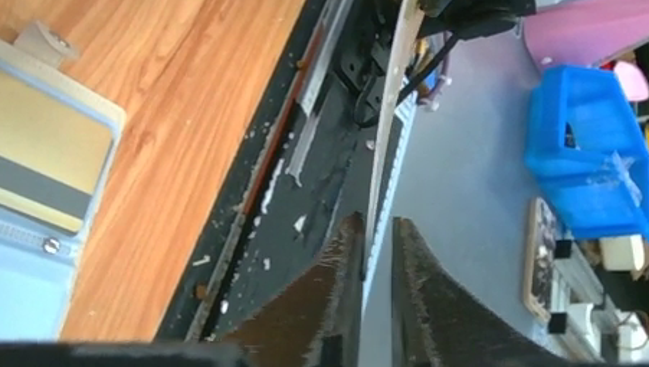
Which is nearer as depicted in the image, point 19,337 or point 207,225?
point 19,337

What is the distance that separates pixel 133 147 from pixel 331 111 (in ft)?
0.59

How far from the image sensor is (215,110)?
0.39 metres

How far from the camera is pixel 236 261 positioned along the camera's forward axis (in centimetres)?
39.5

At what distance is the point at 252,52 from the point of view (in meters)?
0.42

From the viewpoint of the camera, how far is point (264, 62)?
43.0cm

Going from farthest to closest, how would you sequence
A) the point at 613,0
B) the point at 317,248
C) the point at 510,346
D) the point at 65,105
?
the point at 613,0, the point at 65,105, the point at 317,248, the point at 510,346

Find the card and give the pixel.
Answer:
(405, 16)

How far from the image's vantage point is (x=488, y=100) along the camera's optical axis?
0.73m

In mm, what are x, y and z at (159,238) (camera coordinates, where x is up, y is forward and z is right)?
(-29, 349, -89)

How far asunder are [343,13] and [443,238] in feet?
0.78

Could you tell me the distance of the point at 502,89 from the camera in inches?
30.31

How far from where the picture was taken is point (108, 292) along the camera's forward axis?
322 mm

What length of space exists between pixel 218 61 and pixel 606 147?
68.7cm

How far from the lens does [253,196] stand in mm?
412

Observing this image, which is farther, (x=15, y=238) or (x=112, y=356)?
(x=15, y=238)

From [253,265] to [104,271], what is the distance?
0.10 metres

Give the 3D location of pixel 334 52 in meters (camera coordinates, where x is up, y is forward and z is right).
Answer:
(0.105, 0.494, 0.009)
